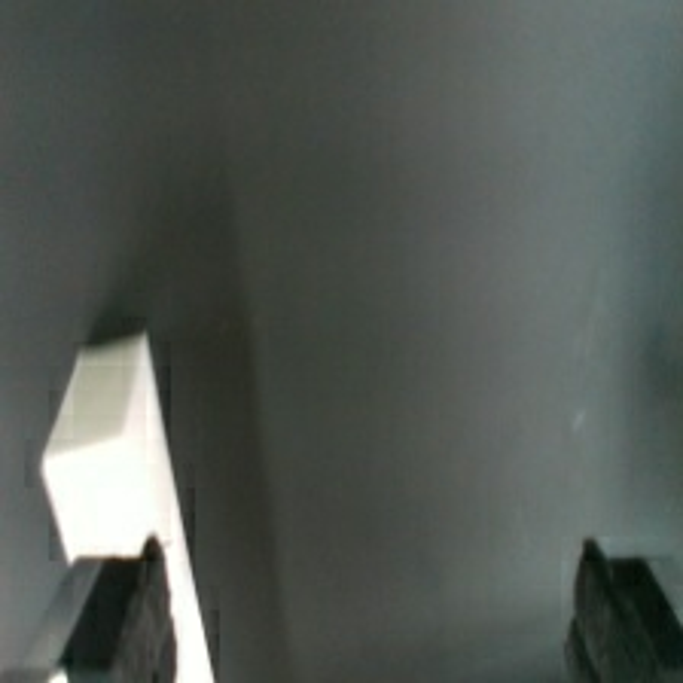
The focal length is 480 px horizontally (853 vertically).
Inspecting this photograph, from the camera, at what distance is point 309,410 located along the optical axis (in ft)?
0.57

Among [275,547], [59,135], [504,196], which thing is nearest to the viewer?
[59,135]

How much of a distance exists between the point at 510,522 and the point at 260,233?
12.4 cm

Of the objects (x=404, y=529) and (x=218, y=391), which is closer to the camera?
(x=218, y=391)

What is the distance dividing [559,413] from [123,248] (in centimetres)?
15.9

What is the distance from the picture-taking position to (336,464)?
183 mm

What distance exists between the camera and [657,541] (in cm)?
21.4

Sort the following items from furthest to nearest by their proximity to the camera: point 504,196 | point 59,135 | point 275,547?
point 275,547
point 504,196
point 59,135

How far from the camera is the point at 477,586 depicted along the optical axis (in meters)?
0.21

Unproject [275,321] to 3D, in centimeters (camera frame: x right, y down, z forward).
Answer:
(-2.4, -0.3, 16.2)

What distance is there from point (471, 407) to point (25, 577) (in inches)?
6.71

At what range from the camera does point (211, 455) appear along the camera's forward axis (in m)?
0.17

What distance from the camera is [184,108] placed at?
0.455 feet

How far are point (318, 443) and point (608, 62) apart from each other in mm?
119

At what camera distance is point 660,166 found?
16.1 cm

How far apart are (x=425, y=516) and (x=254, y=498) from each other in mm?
68

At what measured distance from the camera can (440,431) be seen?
0.602ft

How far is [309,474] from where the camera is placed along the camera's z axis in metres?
0.18

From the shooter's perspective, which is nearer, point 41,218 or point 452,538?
point 41,218

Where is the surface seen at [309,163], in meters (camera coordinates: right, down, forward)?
(-0.011, -0.030, 0.148)

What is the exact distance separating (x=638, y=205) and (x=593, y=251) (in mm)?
17

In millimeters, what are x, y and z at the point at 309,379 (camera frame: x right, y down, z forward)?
(-13, 9, 170)

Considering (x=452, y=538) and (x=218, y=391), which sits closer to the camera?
(x=218, y=391)
